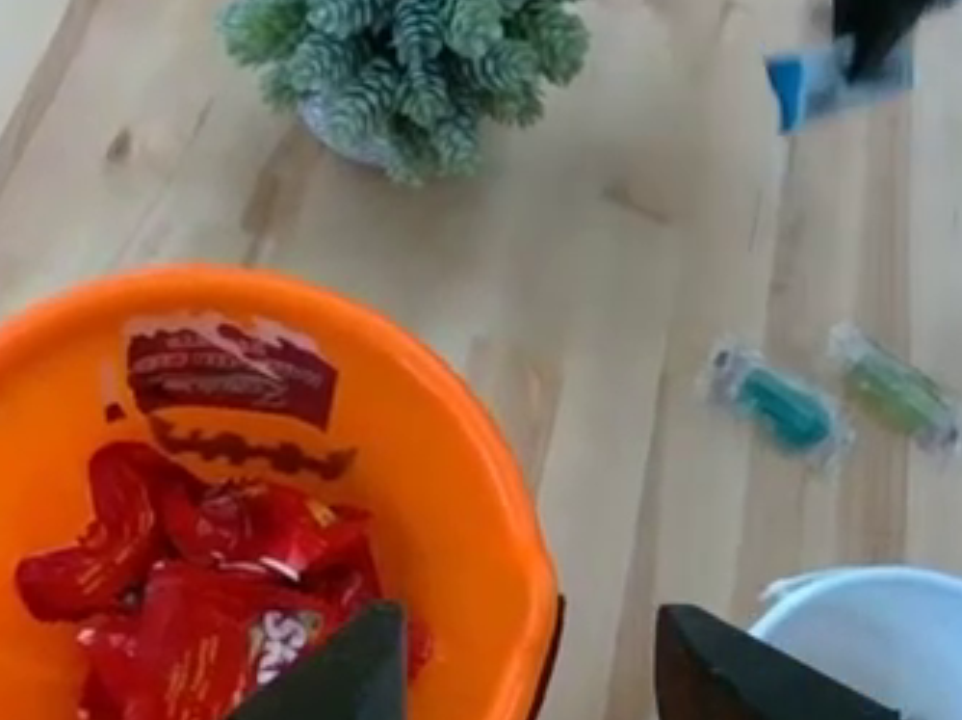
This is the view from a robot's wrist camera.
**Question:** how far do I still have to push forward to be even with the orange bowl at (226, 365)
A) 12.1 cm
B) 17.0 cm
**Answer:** B) 17.0 cm

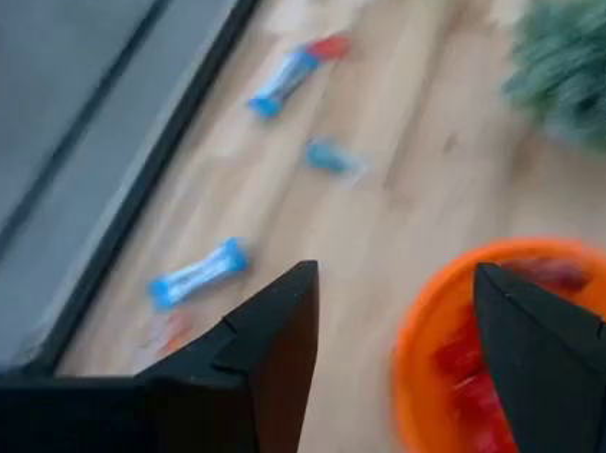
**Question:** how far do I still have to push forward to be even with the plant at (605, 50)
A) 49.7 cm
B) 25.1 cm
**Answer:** B) 25.1 cm

